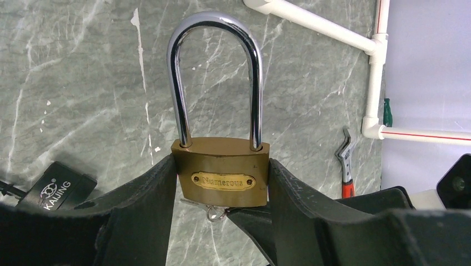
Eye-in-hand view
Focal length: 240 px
What is the direct line distance between the brass padlock seen at 221,173 and the red-handled wrench seen at 345,167 in meters? Roughly is fine. Number only.

0.48

How far does the camera sit from the brass padlock seen at 221,173 in meters? Roughly is fine. Number only.

0.14

Of the spot at 64,171 and the red-handled wrench seen at 345,167, is the latter farther from the camera?

yep

does the spot at 222,23 sit closer to the lens than the spot at 437,157 does

yep

